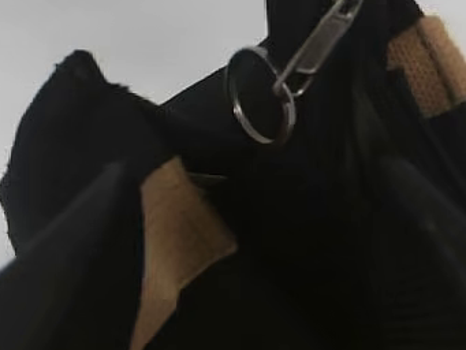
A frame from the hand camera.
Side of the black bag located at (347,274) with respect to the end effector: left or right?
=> right
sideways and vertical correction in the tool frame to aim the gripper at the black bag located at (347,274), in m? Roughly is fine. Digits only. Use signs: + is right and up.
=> (0.02, -0.03)
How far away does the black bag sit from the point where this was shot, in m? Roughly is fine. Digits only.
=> 0.16
